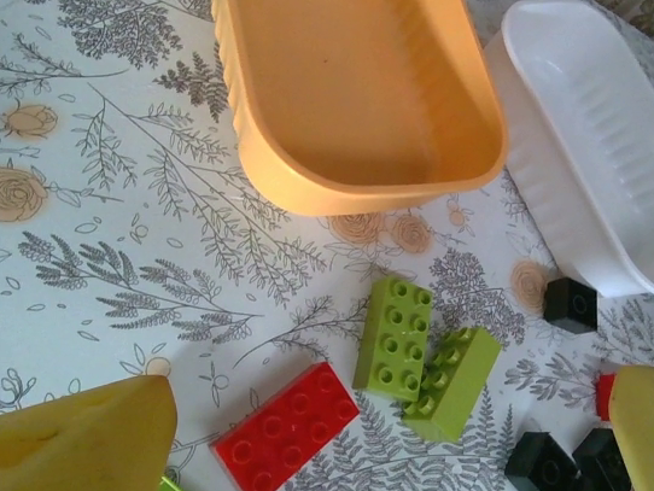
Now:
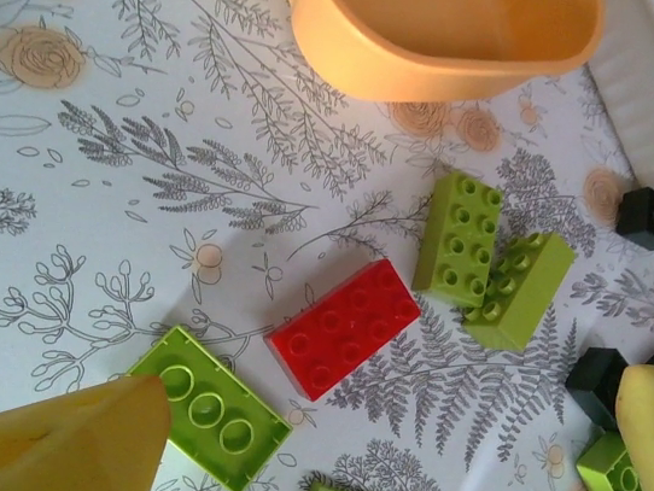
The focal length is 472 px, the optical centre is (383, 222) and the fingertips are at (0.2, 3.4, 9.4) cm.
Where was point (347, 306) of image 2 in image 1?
[288, 410]
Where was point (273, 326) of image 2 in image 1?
[218, 433]
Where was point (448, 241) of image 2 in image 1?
[383, 342]
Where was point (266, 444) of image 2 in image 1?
out of view
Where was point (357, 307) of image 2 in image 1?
[298, 410]
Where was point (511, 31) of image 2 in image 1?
[435, 146]
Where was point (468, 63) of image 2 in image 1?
[391, 188]
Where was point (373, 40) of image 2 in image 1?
[307, 177]
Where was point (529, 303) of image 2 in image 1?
[460, 395]
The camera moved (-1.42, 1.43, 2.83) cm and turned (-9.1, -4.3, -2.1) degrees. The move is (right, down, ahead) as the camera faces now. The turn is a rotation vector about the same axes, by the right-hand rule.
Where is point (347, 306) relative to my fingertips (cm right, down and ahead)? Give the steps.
In image 1: (288, 410)
Lens distortion: small
Without the rotation = (288, 410) rotated by (9.1, 4.3, 2.1) degrees = (323, 323)
Parallax in x = 323 - 347 = -24 px
Pixels from centre = 323 - 383 = -60 px
Depth = (focal length × move right - pixels from centre × move ahead) / parallax = (472 × (-1.42) - (-60) × 2.83) / (-24) = (-670.24 - (-169.8)) / (-24) = -500.44 / (-24) = 20.9 cm
Right of the camera = (x - centre x) × depth / focal length = (347 - 383) × 20.9 / 472 = -1.6 cm
Down from the camera = (y - centre y) × depth / focal length = (306 - 222) × 20.9 / 472 = 3.7 cm
Offset = (right, down, depth) - fingertips = (-1.6, 3.7, 20.9) - (0.2, 3.4, 9.4) = (-1.8, 0.3, 11.5) cm
Between the fingers? no
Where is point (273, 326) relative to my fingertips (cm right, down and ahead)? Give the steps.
In image 1: (218, 433)
Lens distortion: small, but the parallax is too slight for a reliable depth
Estimated depth ≈ 20.8 cm
Right of the camera = (x - centre x) × depth / focal length = (273 - 383) × 20.8 / 472 = -4.8 cm
Down from the camera = (y - centre y) × depth / focal length = (326 - 222) × 20.8 / 472 = 4.6 cm
Offset = (right, down, depth) - fingertips = (-4.8, 4.6, 20.8) - (0.2, 3.4, 9.4) = (-5.0, 1.2, 11.4) cm
Between the fingers? no
